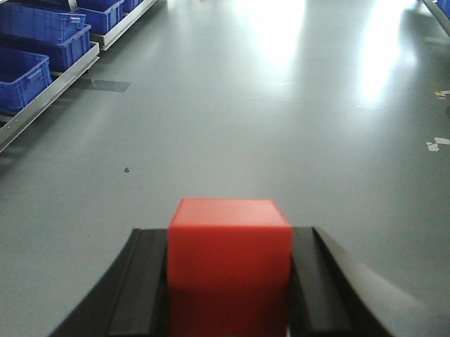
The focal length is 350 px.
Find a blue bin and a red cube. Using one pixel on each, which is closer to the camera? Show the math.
Blue bin: pixel (17, 89), depth ≈ 161.6 cm
Red cube: pixel (228, 253), depth ≈ 9.4 cm
Compare the depths: 9.4 < 161.6
Closer to the camera: red cube
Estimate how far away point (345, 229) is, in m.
1.37
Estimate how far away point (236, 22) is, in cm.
321.3
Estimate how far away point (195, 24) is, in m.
3.20
